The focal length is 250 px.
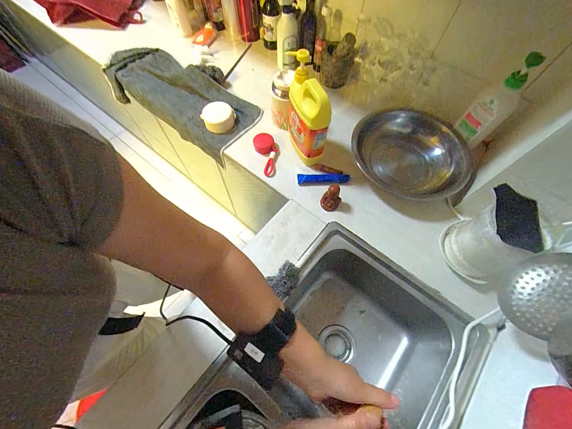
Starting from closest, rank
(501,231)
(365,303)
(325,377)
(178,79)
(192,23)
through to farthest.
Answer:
(325,377), (501,231), (365,303), (178,79), (192,23)

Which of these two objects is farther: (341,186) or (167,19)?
(167,19)

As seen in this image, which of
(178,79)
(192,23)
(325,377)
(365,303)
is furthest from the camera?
(192,23)

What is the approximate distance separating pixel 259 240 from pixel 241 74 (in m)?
0.625

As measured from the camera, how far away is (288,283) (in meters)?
0.557

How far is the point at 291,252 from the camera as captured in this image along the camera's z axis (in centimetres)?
60.9

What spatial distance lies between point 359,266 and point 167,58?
96.5 centimetres

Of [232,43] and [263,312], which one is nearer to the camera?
[263,312]

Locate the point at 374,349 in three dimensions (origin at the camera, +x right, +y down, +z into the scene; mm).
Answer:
(245, 374, 687)

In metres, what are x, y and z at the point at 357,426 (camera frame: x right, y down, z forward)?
(0.094, 0.279, 0.327)

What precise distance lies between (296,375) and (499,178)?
55.8 centimetres

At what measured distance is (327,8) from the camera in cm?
75.3

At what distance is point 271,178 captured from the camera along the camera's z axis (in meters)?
0.702

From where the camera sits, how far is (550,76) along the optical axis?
0.586 meters

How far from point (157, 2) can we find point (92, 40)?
0.388 m

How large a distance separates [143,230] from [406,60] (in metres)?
0.843

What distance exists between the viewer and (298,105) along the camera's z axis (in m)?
0.583

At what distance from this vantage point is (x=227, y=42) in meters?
0.929

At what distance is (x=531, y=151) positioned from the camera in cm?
46.3

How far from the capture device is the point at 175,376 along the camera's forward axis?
1.632ft

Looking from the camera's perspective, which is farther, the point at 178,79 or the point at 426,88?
the point at 178,79

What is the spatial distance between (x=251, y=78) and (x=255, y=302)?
80.7 cm

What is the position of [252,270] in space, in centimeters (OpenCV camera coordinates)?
(-4.9, 8.1, 35.6)
